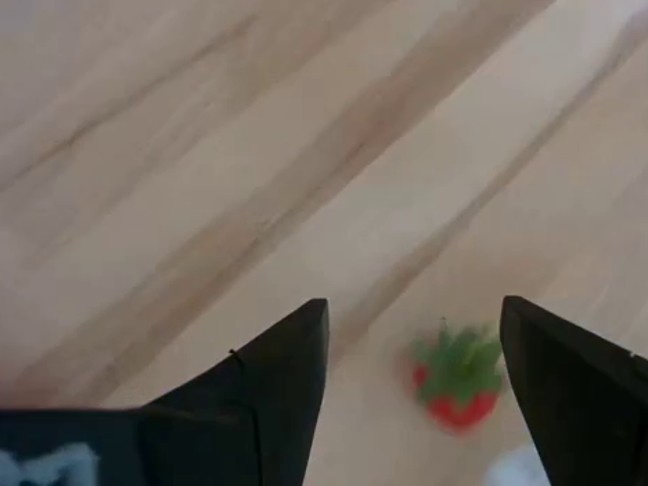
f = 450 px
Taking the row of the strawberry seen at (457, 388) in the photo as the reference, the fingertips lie above it.
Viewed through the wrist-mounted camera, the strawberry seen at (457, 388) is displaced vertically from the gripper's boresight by 5.5 centimetres down.
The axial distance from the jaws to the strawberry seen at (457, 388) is 4.1 centimetres.
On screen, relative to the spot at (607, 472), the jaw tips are higher.
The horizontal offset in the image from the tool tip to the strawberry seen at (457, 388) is 2.2 centimetres right.
